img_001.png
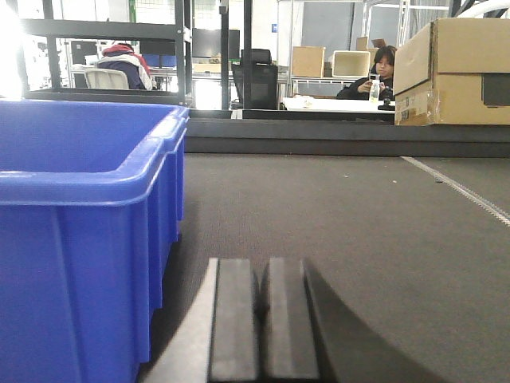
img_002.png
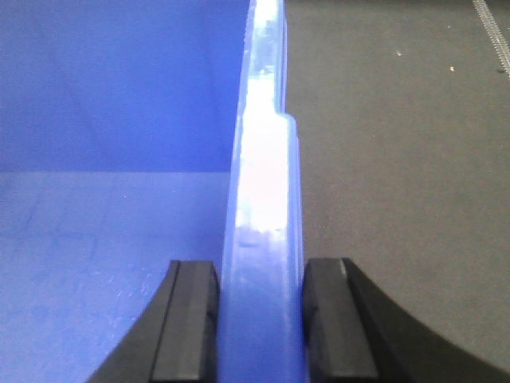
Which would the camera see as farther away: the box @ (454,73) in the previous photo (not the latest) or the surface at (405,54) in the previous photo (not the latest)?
the surface at (405,54) in the previous photo (not the latest)
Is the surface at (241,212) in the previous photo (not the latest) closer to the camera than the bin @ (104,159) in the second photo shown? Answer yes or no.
no
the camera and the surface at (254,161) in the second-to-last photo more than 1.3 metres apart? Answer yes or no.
no
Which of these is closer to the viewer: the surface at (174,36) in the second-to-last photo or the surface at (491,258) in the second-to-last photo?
the surface at (491,258) in the second-to-last photo
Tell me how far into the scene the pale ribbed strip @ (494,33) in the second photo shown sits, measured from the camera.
0.807 metres
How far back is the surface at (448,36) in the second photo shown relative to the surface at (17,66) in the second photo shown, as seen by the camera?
0.536 metres
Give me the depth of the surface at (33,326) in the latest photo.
0.276 metres
